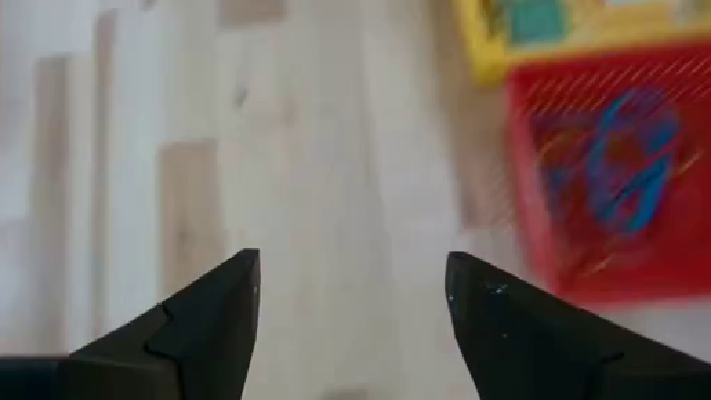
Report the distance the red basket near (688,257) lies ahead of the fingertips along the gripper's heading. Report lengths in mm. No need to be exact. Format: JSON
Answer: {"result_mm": 108}
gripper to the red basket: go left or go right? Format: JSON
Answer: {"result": "right"}
